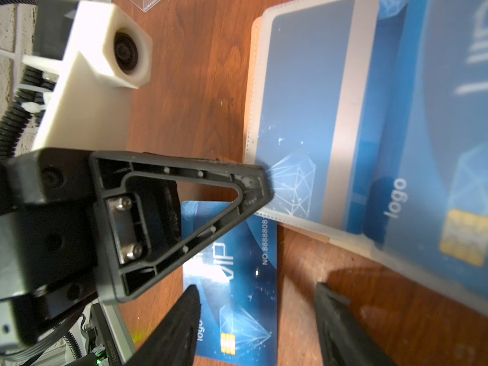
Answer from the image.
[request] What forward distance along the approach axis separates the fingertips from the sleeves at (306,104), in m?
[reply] About 0.03 meters
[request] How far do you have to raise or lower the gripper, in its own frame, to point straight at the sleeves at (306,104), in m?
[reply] Up by 0.08 meters
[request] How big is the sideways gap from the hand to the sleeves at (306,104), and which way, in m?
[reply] Right by 0.02 meters
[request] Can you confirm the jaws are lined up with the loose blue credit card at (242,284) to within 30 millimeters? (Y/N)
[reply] Y
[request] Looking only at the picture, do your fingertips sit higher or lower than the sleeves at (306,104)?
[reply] Lower
